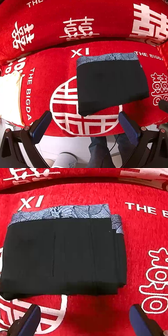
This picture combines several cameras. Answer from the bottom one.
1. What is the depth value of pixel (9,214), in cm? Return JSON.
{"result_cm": 42.8}
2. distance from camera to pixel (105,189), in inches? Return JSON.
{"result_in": 15.6}
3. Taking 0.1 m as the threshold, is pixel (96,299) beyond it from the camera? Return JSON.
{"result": true}
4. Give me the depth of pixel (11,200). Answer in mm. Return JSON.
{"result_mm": 438}
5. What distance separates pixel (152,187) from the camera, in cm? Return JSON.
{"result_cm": 39.6}
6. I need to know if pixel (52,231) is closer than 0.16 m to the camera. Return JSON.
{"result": false}
